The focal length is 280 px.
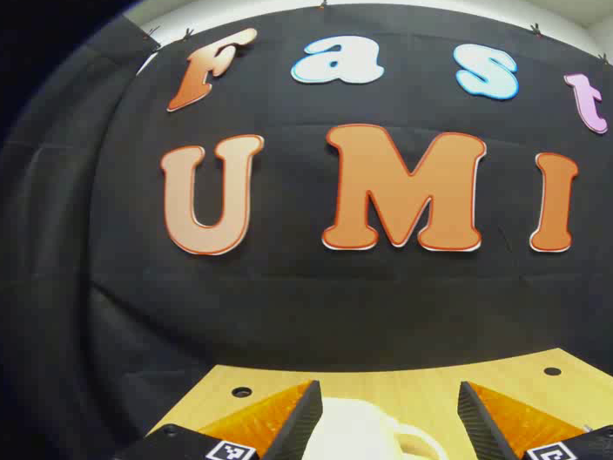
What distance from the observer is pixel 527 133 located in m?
0.532

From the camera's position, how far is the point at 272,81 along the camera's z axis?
64.2 cm

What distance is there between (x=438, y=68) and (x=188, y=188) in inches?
29.02

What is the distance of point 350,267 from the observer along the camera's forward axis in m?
0.660

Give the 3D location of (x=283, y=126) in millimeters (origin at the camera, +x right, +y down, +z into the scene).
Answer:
(-72, -284, 645)

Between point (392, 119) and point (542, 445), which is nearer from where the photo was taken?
point (542, 445)

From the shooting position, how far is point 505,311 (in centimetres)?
60.5

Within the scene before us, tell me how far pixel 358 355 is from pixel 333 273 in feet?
0.939

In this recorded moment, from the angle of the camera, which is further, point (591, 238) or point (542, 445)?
point (591, 238)

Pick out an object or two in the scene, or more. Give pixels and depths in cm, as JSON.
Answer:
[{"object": "wooden bench", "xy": [602, 395], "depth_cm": 23.8}]

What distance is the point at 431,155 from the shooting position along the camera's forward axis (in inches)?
23.18

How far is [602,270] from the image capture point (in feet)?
1.678

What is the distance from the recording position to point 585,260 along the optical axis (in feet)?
1.739

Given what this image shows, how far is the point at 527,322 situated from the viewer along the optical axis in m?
0.594

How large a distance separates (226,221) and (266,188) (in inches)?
5.41

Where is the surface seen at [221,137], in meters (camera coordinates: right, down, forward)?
(-0.236, -0.272, 0.674)

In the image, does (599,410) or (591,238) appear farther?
(591,238)

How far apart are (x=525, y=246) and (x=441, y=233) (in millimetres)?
263
